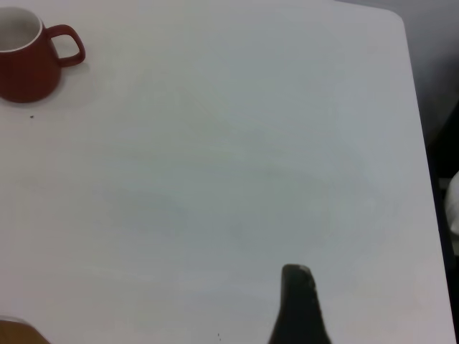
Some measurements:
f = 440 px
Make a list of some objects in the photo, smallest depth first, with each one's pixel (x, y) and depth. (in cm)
1. red mug: [30, 65]; 49.7 cm
2. white object: [198, 150]; 53.8 cm
3. white object: [451, 201]; 67.4 cm

